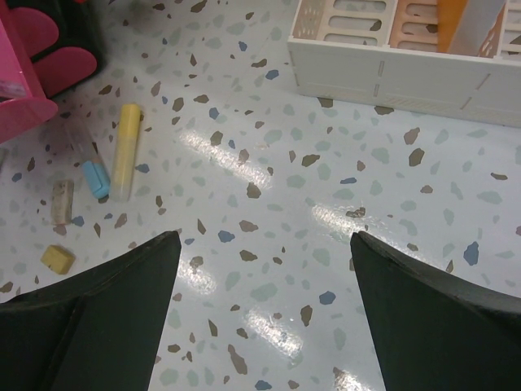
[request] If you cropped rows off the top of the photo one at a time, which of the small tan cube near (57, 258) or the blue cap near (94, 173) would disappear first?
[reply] the blue cap
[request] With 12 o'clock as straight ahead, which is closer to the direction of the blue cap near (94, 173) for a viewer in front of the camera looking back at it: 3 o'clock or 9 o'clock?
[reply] 3 o'clock
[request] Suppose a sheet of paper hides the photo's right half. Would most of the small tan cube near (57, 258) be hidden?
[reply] no
